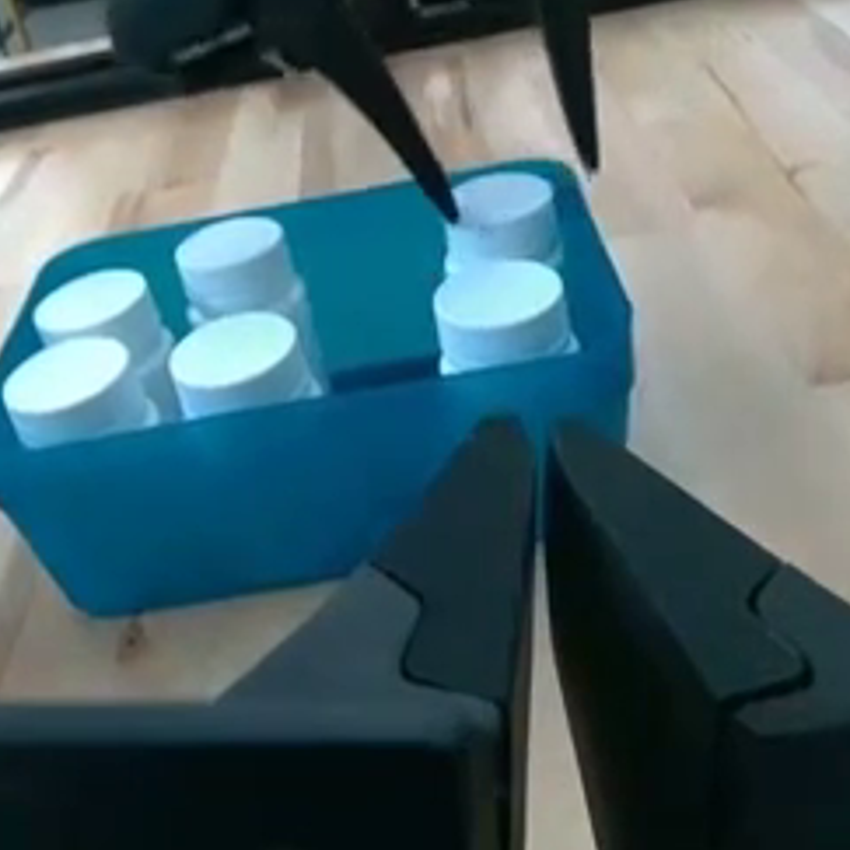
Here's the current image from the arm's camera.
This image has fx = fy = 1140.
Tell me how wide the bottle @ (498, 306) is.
3.5 cm
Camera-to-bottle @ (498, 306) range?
That's 30.6 cm.
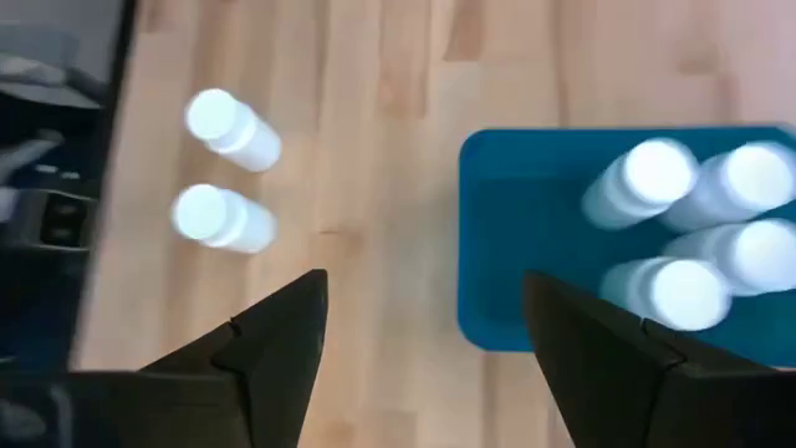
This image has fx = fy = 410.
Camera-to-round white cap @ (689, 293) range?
That's 20.6 cm.
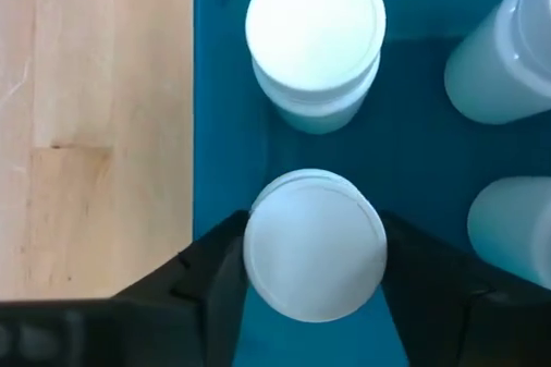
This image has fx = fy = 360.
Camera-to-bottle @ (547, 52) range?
That's 9.6 cm.
